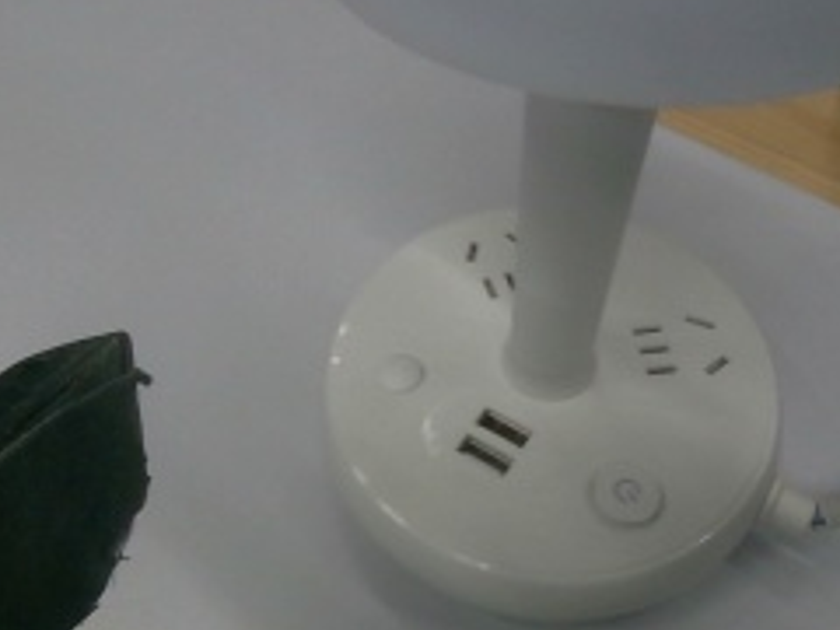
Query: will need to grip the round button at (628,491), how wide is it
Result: ~1.6 cm
